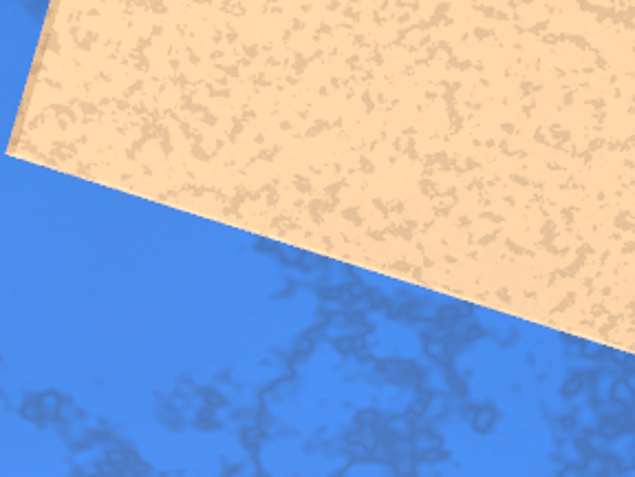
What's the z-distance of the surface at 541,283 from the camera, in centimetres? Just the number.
13.8
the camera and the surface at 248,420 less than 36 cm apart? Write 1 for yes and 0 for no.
1
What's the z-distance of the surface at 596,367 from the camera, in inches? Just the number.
9.8
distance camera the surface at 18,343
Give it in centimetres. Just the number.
25.0
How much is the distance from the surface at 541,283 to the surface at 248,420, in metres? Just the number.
0.124
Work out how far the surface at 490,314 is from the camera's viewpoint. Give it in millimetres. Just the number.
245
